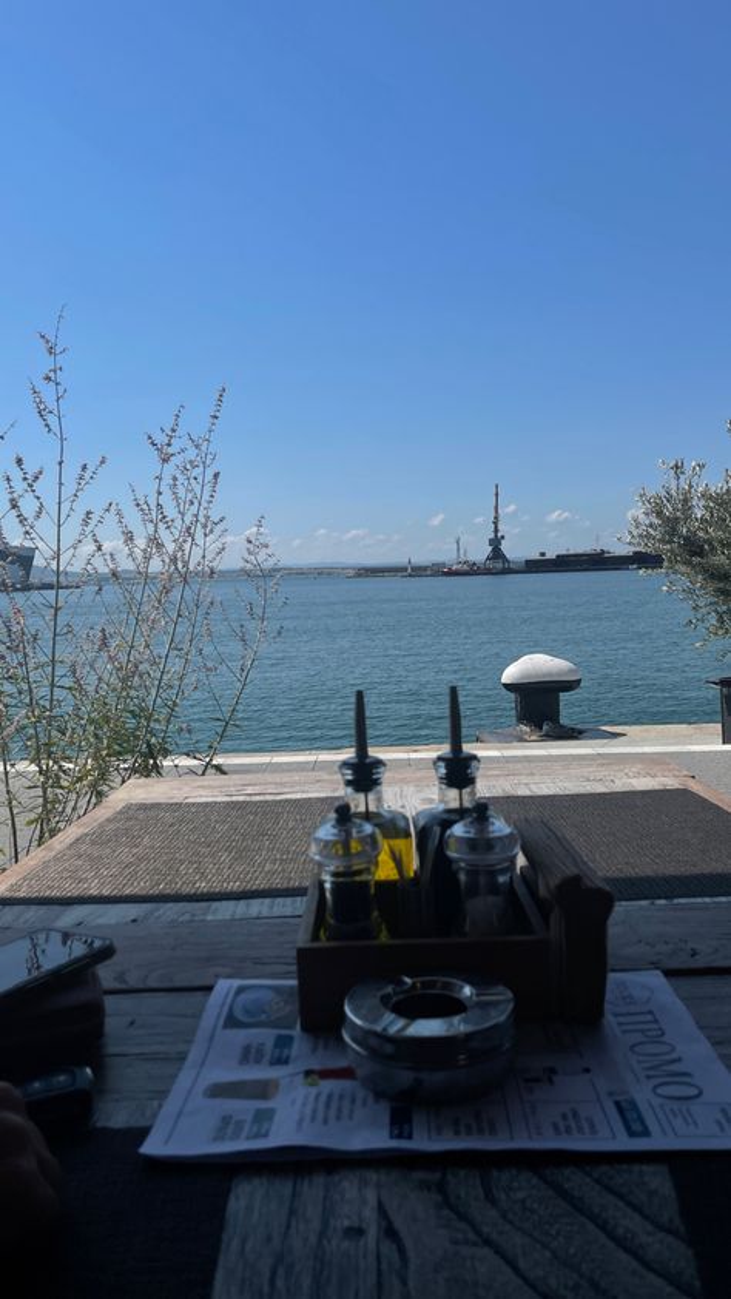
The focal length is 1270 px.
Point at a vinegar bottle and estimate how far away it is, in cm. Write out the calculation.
Position in the image: (441, 821)
Opposite edges: (435, 932), (454, 685)
Apparent size = √((454 - 435)² + (932 - 685)²) = 248 px
True size ≈ 17.9 cm
Distance from the camera = focal length · true size / apparent size = 1270 · 17.9 / 248 = 91.7 cm
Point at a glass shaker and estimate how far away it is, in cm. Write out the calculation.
Position in the image: (347, 875)
Opposite edges: (341, 803), (353, 938)
Apparent size = √((353 - 341)² + (938 - 803)²) = 136 px
True size ≈ 9.3 cm
Distance from the camera = focal length · true size / apparent size = 1270 · 9.3 / 136 = 86.8 cm
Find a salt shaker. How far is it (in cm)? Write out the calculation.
Position in the image: (483, 870)
Opposite edges: (480, 799), (486, 935)
Apparent size = √((486 - 480)² + (935 - 799)²) = 136 px
True size ≈ 9.2 cm
Distance from the camera = focal length · true size / apparent size = 1270 · 9.2 / 136 = 85.9 cm
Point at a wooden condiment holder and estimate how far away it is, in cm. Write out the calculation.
Position in the image: (512, 960)
Opposite edges: (299, 969), (608, 917)
Apparent size = √((608 - 299)² + (969 - 917)²) = 313 px
True size ≈ 21.2 cm
Distance from the camera = focal length · true size / apparent size = 1270 · 21.2 / 313 = 86.0 cm
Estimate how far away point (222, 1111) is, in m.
0.782
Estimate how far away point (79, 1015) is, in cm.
85.7
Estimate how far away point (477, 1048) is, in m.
0.756
